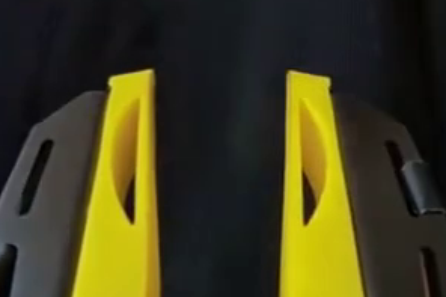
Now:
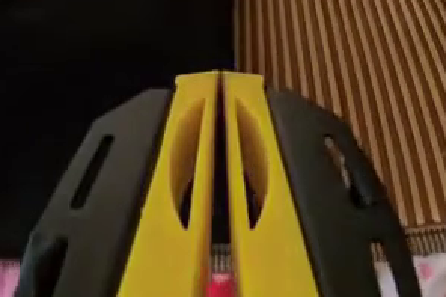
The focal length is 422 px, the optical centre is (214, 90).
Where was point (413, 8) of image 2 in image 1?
out of view
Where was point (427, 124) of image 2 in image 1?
out of view
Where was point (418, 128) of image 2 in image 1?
out of view
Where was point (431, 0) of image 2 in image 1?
out of view
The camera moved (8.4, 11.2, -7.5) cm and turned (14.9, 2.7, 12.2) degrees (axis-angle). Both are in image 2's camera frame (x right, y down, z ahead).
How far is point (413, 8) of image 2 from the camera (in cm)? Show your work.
Same point in image 1: out of view, so can't triangulate
Depth ≈ 29.4 cm
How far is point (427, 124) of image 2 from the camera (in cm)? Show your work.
Same point in image 1: out of view, so can't triangulate
Depth ≈ 24.2 cm
